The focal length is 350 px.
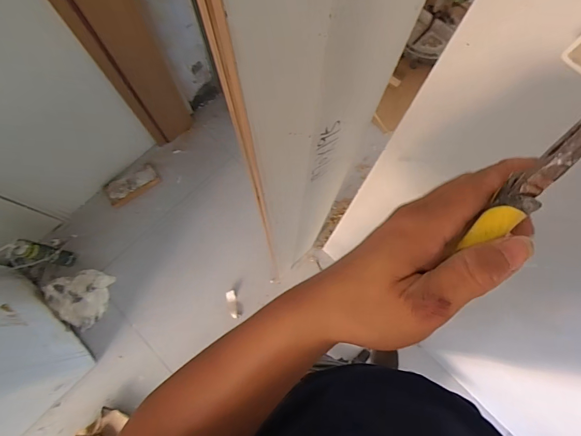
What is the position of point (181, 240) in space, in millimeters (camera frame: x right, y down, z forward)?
(-461, 93, 1485)

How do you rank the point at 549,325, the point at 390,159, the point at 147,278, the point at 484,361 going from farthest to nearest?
the point at 147,278, the point at 484,361, the point at 549,325, the point at 390,159

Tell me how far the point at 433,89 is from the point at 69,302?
4.342 feet

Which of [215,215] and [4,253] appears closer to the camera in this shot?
[4,253]

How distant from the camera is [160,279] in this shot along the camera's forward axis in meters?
1.421

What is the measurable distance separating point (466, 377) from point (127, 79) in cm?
156.0

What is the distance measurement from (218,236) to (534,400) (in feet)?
4.145

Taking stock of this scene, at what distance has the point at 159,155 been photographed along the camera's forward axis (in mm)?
1505

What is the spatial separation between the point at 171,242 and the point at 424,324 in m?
1.413

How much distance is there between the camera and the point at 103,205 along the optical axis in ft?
4.579

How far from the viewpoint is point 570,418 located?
41.81 inches

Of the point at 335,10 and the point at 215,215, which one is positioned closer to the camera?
the point at 335,10

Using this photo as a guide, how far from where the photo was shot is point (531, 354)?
1156mm

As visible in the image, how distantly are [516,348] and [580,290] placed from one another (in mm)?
284

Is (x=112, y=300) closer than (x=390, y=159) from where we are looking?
No

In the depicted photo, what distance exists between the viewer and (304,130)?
0.294 metres

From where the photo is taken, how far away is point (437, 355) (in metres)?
1.348

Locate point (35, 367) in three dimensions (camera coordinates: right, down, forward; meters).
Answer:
(-0.705, 0.415, 0.974)

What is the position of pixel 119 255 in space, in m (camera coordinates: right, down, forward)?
(-0.667, 0.147, 1.374)

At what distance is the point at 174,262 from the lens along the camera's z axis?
1.457 m

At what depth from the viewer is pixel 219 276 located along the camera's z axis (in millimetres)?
1435

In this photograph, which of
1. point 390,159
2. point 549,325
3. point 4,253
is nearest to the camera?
point 390,159

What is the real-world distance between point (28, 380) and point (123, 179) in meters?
0.792
